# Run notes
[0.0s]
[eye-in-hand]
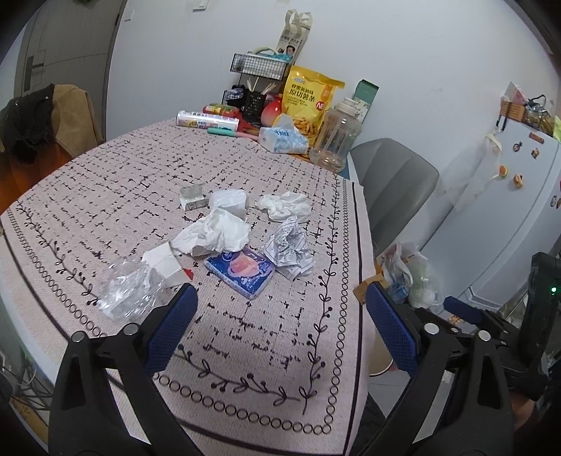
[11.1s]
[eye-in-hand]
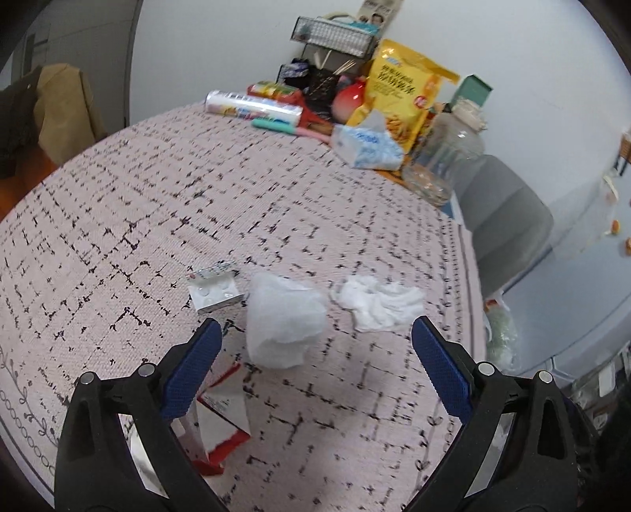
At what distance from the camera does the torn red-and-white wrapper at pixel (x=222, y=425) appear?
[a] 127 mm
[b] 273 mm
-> [a]
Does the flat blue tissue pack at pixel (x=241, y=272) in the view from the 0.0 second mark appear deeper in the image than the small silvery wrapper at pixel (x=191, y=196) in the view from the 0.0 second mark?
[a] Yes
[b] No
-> [b]
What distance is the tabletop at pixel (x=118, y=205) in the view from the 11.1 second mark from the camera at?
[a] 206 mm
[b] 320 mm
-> [a]
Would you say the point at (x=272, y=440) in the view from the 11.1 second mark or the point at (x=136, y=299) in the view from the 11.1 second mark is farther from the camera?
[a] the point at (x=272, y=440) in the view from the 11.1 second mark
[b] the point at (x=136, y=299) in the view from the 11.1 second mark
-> [b]
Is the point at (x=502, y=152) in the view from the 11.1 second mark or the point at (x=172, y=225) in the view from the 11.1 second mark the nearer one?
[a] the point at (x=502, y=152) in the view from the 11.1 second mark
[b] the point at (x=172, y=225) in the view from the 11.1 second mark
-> [b]
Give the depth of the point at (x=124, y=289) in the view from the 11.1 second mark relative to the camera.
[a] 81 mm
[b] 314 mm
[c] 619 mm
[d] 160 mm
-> [d]
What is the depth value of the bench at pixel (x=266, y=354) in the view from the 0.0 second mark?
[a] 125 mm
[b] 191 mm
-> [b]
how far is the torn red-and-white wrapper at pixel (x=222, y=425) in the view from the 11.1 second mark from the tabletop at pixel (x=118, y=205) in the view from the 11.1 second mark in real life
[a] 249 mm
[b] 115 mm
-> [a]
